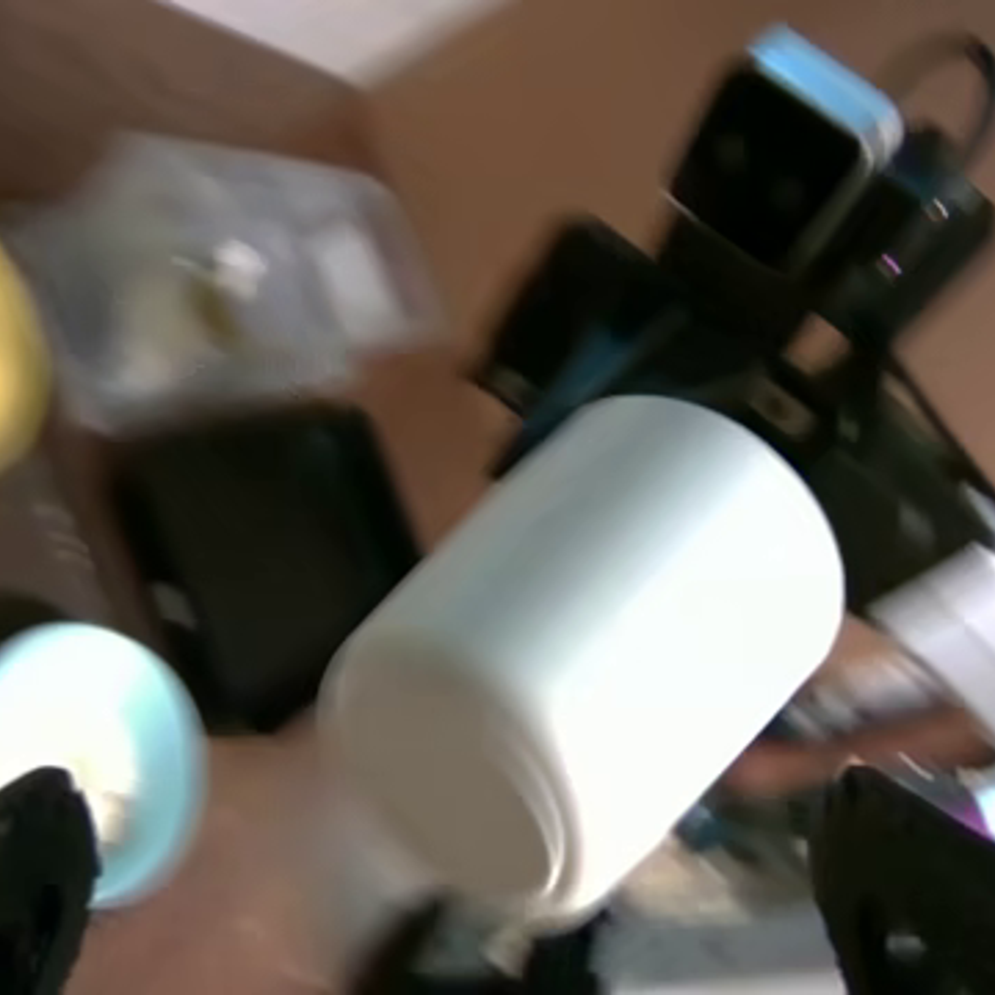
end effector tip to the light blue bowl at 67,661 distance (inches) = 15.1
